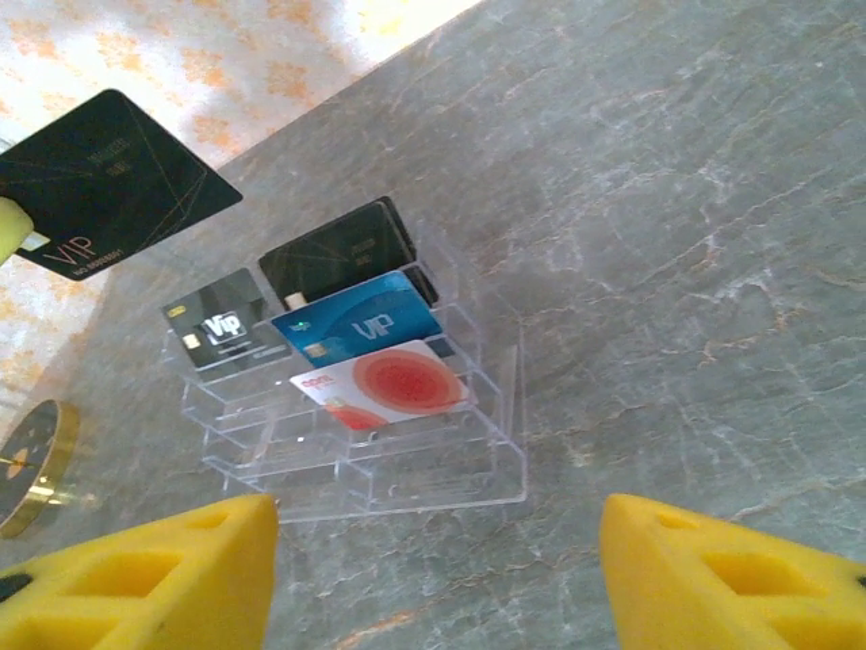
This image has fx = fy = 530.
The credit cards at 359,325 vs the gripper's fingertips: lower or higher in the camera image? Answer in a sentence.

In the camera image, the credit cards at 359,325 appears higher than the gripper's fingertips.

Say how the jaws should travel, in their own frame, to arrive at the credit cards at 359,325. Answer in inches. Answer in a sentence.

Move 1.5 inches to the left, 1.7 inches down and 6.4 inches forward.

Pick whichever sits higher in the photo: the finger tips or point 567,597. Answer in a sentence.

The finger tips are higher in the photo.

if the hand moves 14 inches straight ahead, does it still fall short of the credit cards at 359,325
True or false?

false

